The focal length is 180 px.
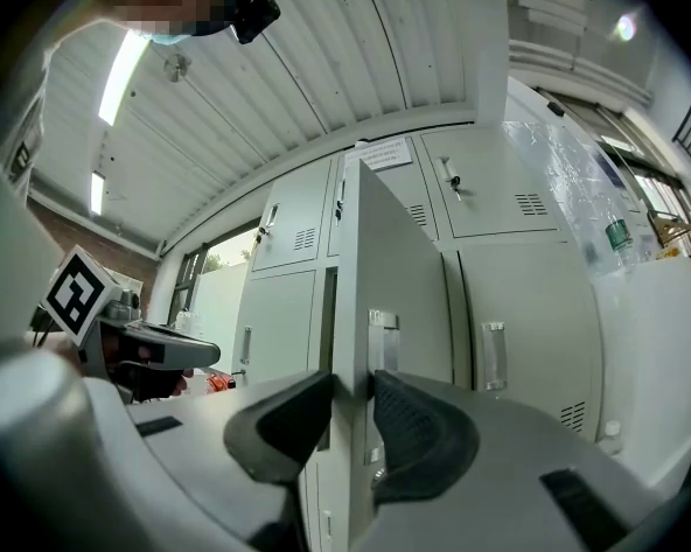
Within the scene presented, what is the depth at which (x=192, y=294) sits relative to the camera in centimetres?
220.6

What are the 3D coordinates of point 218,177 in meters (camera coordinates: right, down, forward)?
(-1.501, -1.153, 1.694)

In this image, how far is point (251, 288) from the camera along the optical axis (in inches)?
20.04

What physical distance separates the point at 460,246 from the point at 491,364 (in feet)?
0.73

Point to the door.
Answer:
(403,281)

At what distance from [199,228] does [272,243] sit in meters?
2.60

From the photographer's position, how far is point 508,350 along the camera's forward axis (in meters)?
0.21

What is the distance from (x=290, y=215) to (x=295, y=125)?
4.356ft

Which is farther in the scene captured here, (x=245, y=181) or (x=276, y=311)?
(x=245, y=181)

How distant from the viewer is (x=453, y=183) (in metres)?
0.33

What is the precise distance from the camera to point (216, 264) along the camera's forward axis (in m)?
2.15

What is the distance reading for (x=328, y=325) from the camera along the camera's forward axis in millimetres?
384

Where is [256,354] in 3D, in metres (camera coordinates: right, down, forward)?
(-0.238, 0.205, 0.419)

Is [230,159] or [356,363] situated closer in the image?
[356,363]

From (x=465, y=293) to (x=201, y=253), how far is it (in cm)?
338.9

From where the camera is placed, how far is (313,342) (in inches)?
14.33

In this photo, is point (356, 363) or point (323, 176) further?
point (323, 176)

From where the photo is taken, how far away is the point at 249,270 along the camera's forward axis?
548mm
